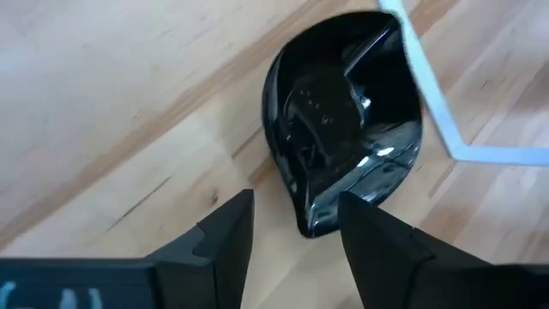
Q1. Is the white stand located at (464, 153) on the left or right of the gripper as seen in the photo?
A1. Right for the white stand located at (464, 153).

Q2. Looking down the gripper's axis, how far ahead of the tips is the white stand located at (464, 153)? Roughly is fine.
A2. Approximately 8 centimetres.

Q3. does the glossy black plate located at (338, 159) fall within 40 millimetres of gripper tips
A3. yes

